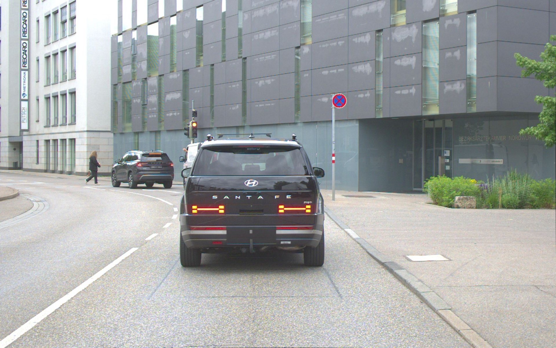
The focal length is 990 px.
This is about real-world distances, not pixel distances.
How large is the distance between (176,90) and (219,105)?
6524mm

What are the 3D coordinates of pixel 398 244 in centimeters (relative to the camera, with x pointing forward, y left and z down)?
(1624, -200, 120)

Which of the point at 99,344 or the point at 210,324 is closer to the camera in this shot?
the point at 99,344

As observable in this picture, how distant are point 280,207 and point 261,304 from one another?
7.70ft

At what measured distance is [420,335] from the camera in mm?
8411

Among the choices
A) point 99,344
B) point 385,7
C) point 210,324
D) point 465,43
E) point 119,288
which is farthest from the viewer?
point 385,7

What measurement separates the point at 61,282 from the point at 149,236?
259 inches

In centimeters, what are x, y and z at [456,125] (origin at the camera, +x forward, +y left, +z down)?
(3810, -691, -172)

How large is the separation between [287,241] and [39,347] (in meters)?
4.63

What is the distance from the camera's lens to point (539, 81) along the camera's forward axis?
3101 centimetres

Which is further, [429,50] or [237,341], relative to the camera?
[429,50]

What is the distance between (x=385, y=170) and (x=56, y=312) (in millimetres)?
29535

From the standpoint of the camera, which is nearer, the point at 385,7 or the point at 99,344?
the point at 99,344

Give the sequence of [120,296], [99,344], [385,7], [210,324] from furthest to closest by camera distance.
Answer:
[385,7] → [120,296] → [210,324] → [99,344]

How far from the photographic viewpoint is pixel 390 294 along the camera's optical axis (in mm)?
10731

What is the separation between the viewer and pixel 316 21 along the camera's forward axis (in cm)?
4191

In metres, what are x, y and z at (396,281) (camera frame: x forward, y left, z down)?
(11.72, -1.42, 1.30)

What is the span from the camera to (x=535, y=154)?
33.9 meters

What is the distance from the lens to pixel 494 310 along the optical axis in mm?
9287

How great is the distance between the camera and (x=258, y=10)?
4669 centimetres

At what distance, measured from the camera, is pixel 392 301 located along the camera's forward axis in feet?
33.5

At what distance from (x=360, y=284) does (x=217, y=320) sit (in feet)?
9.88

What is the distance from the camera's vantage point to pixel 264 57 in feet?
151
